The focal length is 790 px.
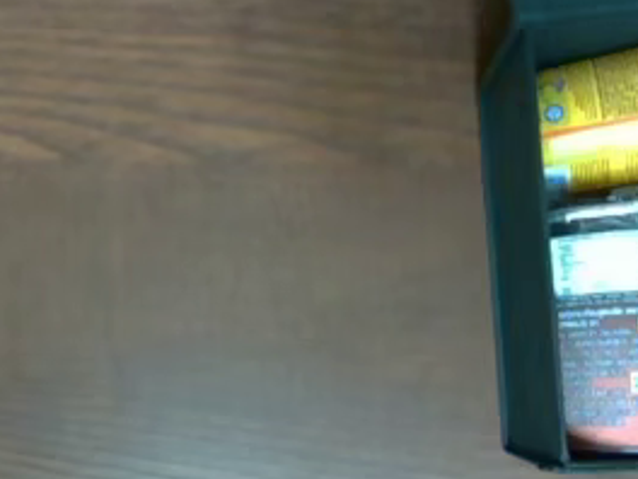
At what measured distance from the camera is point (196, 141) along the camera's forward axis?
419 millimetres

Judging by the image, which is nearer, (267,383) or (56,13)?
(267,383)

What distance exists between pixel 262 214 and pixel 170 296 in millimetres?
64

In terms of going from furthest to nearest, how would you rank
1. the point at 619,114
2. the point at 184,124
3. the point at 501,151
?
the point at 184,124
the point at 501,151
the point at 619,114

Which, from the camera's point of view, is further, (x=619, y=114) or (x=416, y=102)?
(x=416, y=102)

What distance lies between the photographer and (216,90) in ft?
1.390

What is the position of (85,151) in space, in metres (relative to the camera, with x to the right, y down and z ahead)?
(-0.127, -0.048, 0.418)

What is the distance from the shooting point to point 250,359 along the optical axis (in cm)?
40.1

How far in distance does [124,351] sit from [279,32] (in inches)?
7.38

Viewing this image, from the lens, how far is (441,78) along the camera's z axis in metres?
0.425

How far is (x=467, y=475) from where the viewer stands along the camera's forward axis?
0.394 m

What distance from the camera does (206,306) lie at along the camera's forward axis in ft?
1.329

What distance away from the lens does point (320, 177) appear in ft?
1.367

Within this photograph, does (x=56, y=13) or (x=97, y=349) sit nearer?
(x=97, y=349)

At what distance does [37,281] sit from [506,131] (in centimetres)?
24.5

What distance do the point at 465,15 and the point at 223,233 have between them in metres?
0.166

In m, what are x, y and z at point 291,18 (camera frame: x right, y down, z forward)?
(-0.017, -0.116, 0.430)

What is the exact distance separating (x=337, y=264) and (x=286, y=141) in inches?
2.75

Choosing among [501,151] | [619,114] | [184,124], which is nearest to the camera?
[619,114]

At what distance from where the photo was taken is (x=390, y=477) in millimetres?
393

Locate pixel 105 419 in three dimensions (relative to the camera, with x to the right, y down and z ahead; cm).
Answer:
(-11.2, 9.4, 39.5)

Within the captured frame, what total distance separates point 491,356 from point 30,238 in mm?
247

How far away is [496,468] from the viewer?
394mm
